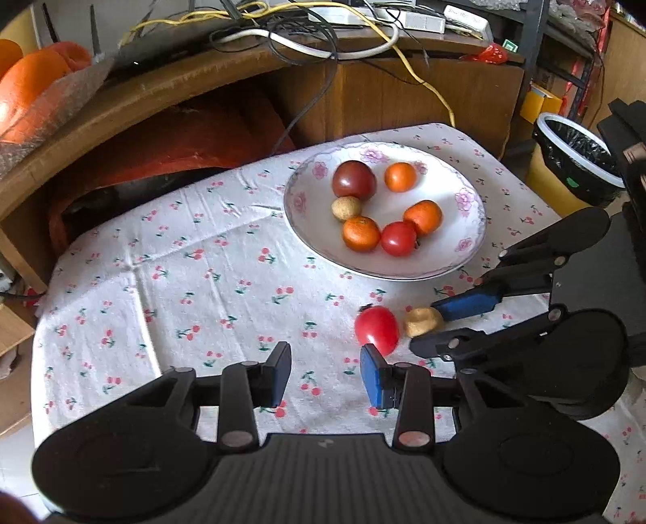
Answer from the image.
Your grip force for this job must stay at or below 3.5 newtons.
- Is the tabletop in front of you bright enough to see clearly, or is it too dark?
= Bright enough to see clearly
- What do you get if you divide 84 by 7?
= Dividing 84 by 7 gives 12.
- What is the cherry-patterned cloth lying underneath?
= The plate and some loose produce
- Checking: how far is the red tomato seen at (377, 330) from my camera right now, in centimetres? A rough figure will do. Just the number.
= 19
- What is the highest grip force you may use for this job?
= 3.5 newtons
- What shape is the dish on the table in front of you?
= The dish is round.
